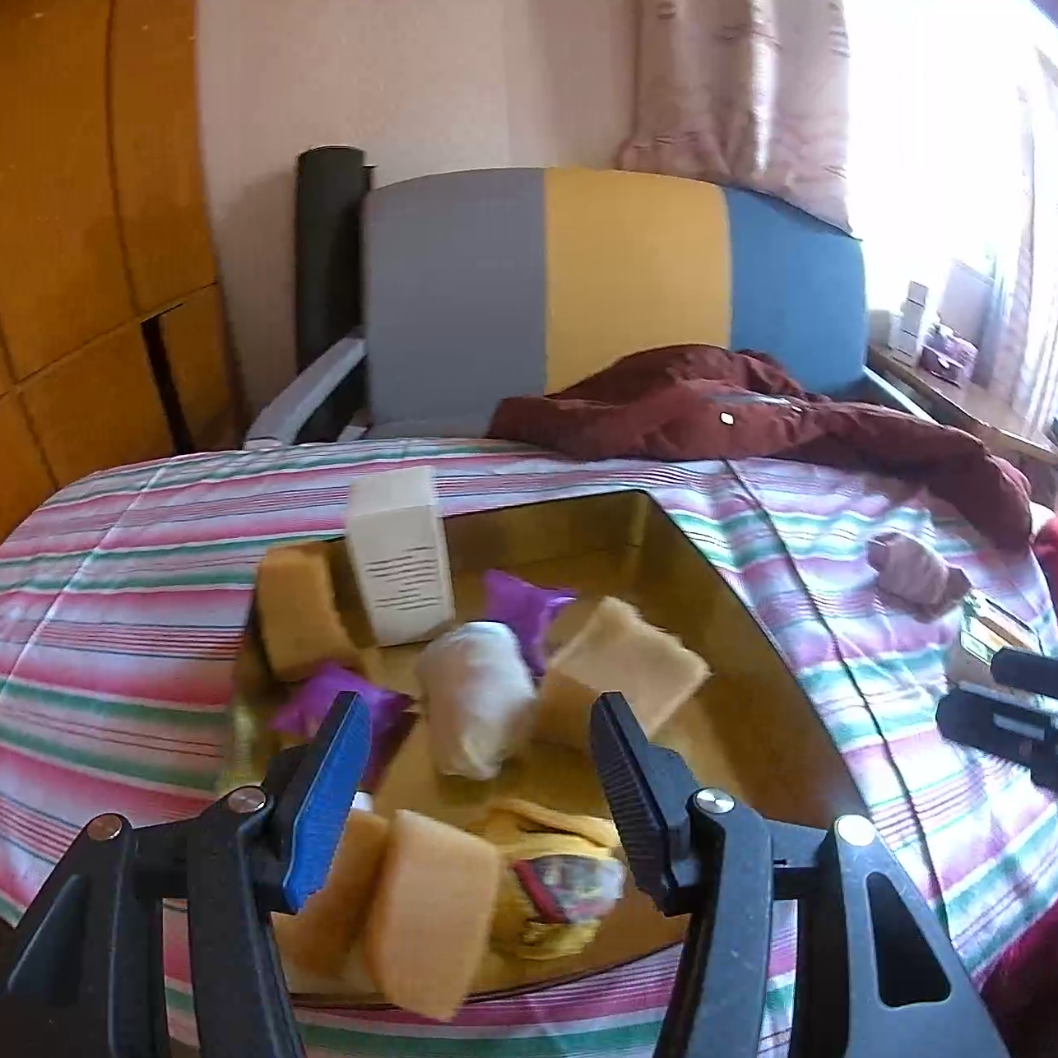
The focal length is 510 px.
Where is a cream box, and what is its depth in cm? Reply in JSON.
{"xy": [401, 559], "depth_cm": 27.7}
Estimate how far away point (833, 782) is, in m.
0.176
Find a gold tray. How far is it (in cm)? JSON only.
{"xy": [721, 616], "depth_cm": 27.2}
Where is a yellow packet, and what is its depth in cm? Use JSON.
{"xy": [557, 888], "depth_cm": 15.5}
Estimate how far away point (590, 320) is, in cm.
88.3
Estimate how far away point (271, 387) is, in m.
1.331
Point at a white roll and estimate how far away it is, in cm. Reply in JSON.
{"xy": [479, 698], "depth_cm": 22.9}
